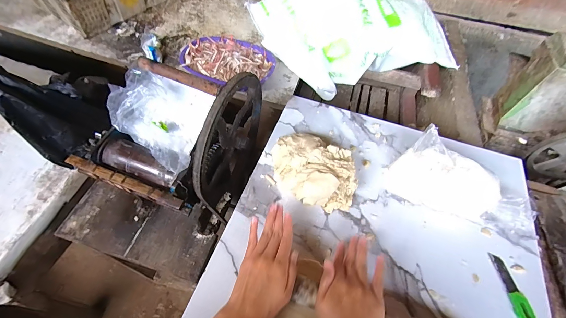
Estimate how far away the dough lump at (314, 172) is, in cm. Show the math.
Edge pixels: (273, 172), (356, 172)
True size ≈ 14.5 cm
Size in pixels = 356 - 273 = 83 px
Focal length ≈ 270 px
Distance = focal length * true size / size in pixels = 270 * 14.5 / 83 = 47.2 cm
